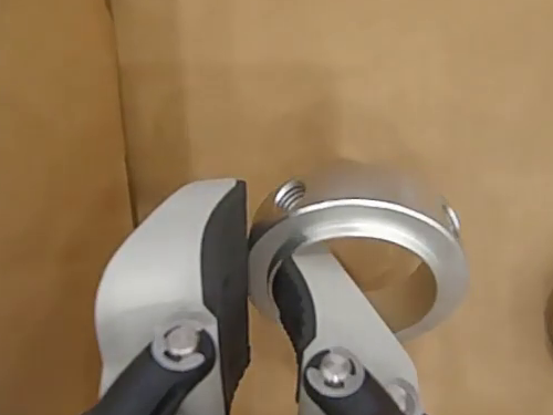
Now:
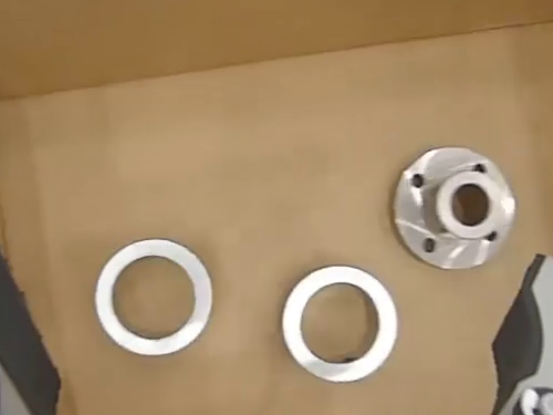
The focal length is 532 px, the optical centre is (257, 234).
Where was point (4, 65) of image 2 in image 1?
out of view
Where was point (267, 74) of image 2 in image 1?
out of view
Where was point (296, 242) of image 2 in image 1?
out of view
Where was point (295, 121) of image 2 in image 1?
out of view
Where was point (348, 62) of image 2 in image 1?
out of view
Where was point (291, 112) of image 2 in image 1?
out of view
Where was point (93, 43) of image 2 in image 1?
out of view
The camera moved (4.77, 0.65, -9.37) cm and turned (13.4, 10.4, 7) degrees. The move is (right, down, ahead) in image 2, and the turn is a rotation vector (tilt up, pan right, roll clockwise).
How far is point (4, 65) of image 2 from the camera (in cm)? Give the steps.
Same point in image 1: out of view, so can't triangulate
Estimated depth: about 21.6 cm
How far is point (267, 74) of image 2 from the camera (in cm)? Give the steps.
Same point in image 1: out of view, so can't triangulate
Estimated depth: about 24.6 cm
